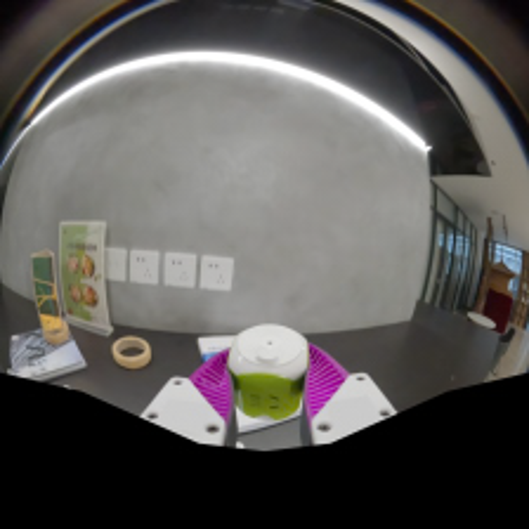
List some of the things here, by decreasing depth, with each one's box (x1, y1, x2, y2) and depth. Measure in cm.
white wall socket: [201, 255, 234, 290], 54.3 cm
white wall socket: [163, 253, 196, 288], 51.6 cm
white wall socket: [130, 250, 161, 286], 48.7 cm
white paper: [198, 335, 302, 435], 47.5 cm
white wall socket: [104, 248, 128, 281], 45.7 cm
beige tape roll: [111, 335, 151, 368], 35.3 cm

